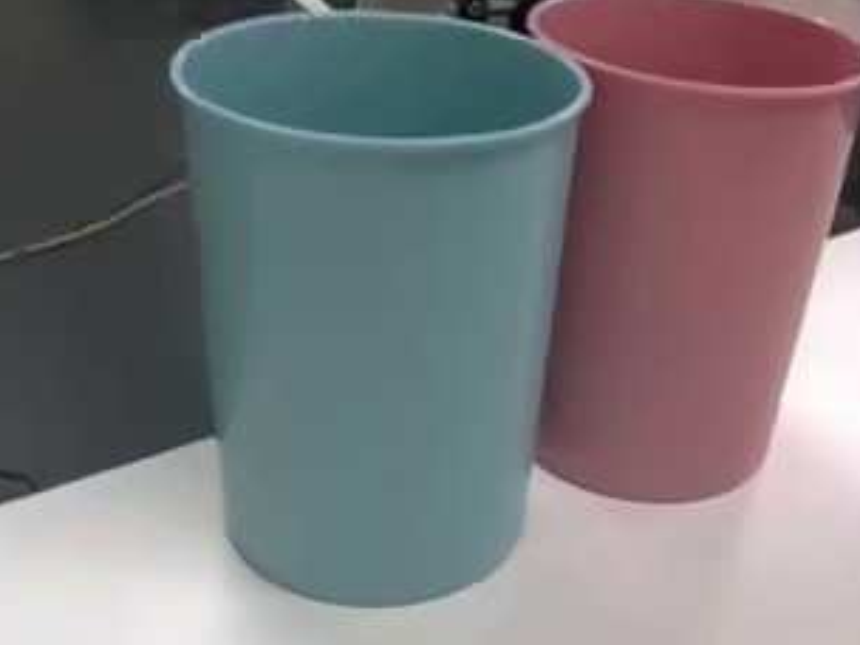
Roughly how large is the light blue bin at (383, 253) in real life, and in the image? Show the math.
Real size ≈ 26.5 cm
Opposite edges: (381, 15), (381, 603)
Size in the image = 603 - 15 = 588 px
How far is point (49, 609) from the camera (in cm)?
48.3
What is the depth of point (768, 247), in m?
0.500
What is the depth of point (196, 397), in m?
2.029
